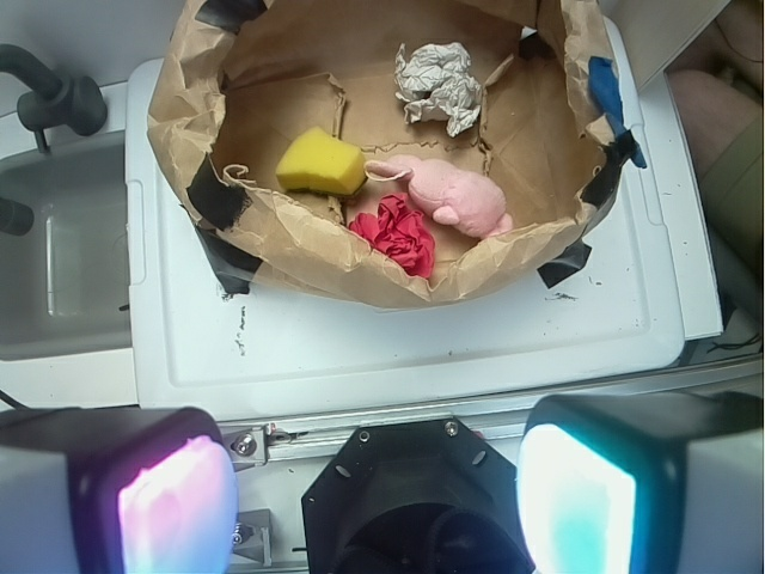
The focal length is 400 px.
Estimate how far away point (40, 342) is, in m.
0.330
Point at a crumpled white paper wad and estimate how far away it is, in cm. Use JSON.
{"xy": [439, 83], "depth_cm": 25.9}
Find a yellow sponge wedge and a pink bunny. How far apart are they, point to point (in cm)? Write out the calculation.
Yellow sponge wedge: pixel (319, 163), depth ~ 25.7 cm
Pink bunny: pixel (452, 195), depth ~ 25.0 cm
Difference across the image ~ 8.8 cm
Depth difference = 25.7 - 25.0 = 0.7 cm
Total distance = sqrt(difference across the image**2 + depth difference**2) = sqrt(8.8**2 + 0.7**2) = 8.8 cm
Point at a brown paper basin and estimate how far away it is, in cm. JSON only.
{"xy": [312, 266], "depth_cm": 17.7}
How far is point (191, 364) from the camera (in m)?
0.295
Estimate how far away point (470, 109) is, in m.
0.276
